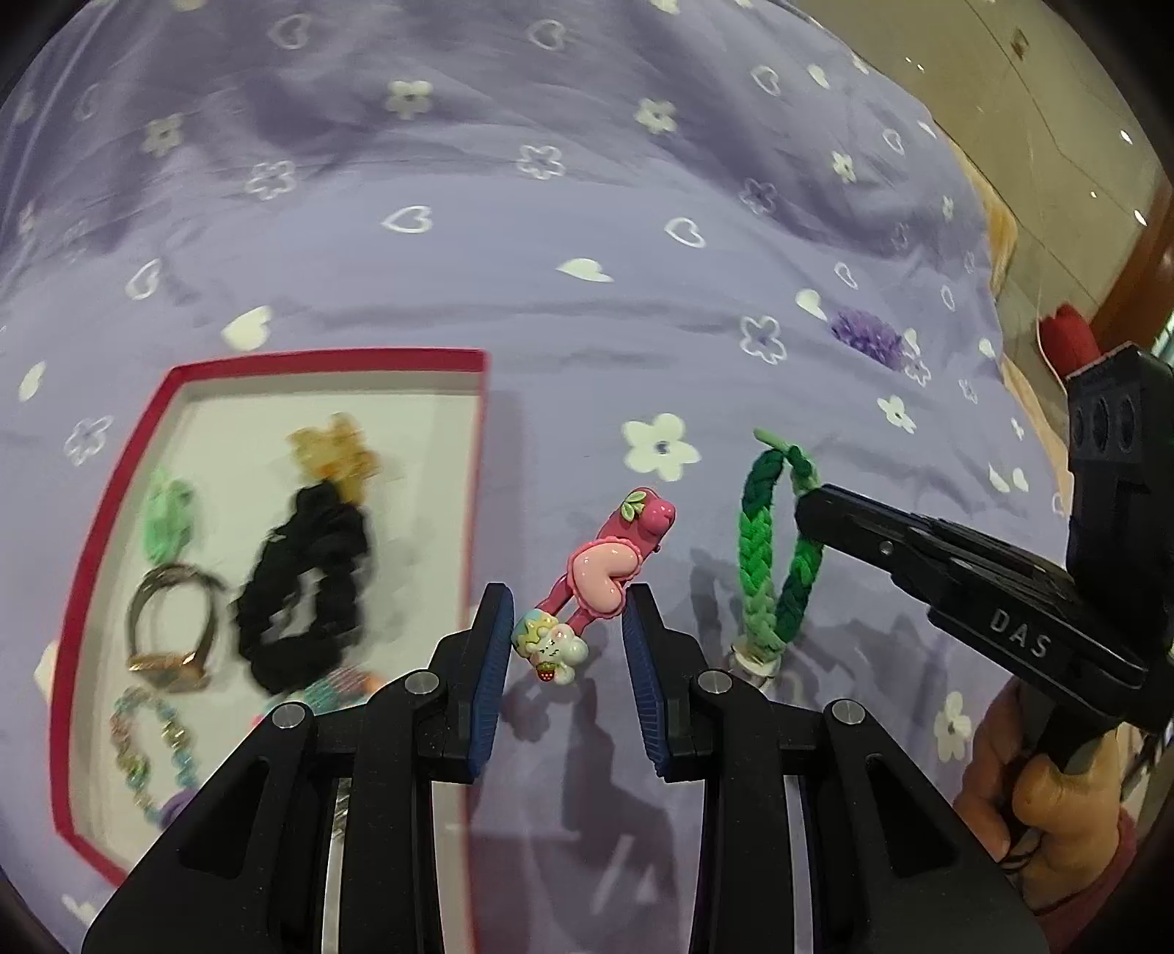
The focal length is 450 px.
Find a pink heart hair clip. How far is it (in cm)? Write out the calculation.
Position in the image: (609, 561)
Opposite edges: (534, 667), (657, 494)
Apparent span = √((657 - 534)² + (667 - 494)²) = 212 px
Real span ≈ 5.9 cm
Depth = focal length · real span / apparent span = 450 · 5.9 / 212 = 12.5 cm
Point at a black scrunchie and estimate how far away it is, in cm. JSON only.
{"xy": [323, 534], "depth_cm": 16.0}
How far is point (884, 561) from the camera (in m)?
0.126
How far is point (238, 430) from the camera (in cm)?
21.1
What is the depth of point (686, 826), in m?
0.134
